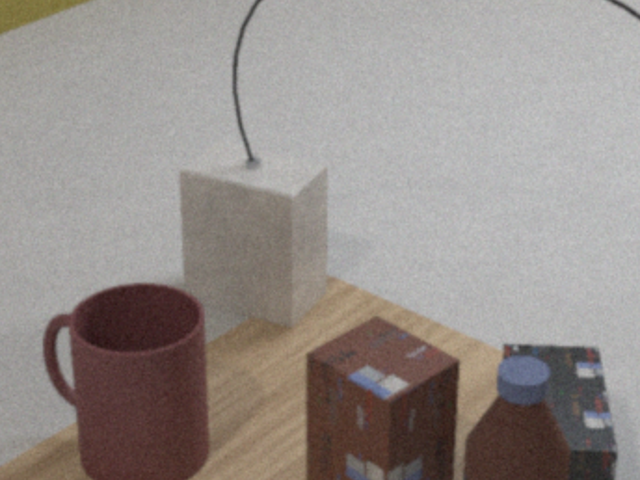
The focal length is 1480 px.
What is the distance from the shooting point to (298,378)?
115.9cm

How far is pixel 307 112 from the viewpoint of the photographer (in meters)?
1.592

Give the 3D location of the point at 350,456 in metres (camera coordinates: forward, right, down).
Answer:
(0.976, 0.020, 0.141)

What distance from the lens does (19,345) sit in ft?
3.938

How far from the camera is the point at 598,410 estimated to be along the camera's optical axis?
99.8cm

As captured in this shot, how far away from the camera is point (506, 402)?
33.58 inches

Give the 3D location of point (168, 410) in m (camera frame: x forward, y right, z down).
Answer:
(1.012, -0.102, 0.115)

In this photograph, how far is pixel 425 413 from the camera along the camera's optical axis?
95.9 cm

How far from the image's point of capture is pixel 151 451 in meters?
1.022

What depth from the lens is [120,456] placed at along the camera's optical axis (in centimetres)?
102.5

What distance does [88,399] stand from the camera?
39.94 inches

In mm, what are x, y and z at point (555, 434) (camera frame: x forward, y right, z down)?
(861, 136, 113)
